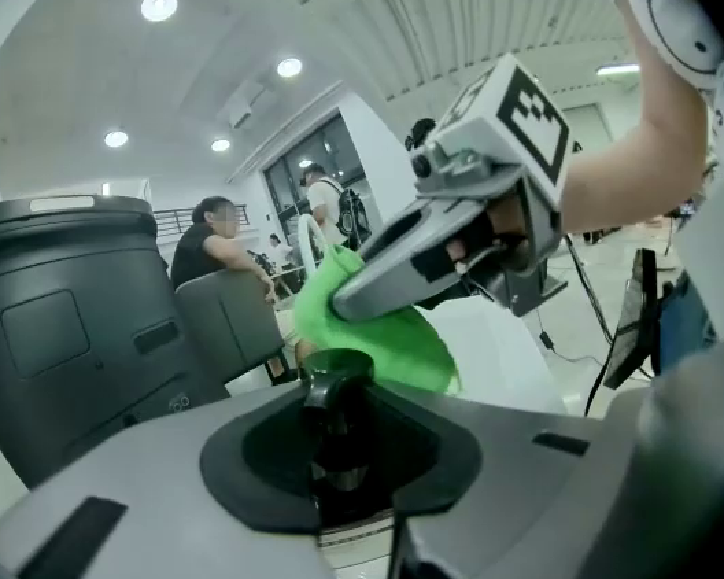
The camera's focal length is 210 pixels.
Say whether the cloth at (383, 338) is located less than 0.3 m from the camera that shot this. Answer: Yes.
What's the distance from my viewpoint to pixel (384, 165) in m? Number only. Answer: 4.22
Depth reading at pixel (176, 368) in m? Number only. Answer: 0.35
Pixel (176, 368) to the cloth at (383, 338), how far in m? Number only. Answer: 0.50
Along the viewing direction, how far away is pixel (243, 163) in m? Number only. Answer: 4.71
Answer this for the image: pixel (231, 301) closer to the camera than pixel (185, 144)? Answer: Yes.
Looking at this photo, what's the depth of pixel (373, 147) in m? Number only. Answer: 4.13
